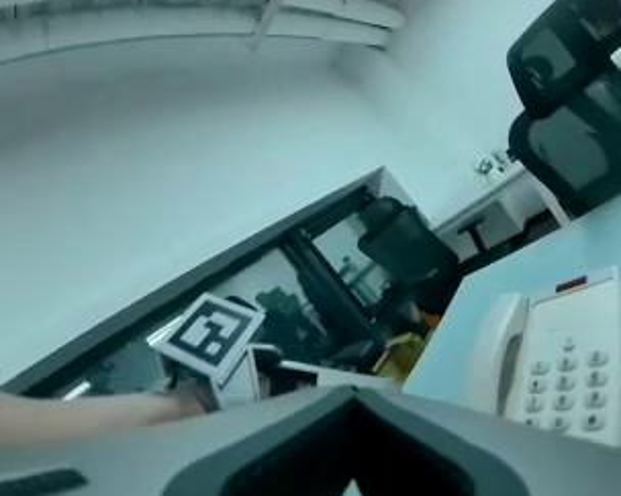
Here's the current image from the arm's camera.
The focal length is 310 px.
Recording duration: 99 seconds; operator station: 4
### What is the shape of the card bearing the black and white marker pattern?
It is square.

### How far apart, point to point, are the spot at pixel (309,105) and the phone at (579,358), in cm? A rough figure will do.
246 centimeters

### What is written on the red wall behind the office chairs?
The wall is pale, not red.

### Where along the depth axis is the spot at pixel (444,372), counting from the camera, in cm? A rough figure will do.
44 centimeters

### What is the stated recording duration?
99 seconds.

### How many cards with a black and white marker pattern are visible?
One.

### What's the range from the camera to the phone at (579,358), in cm? A rough figure will do.
19 centimeters

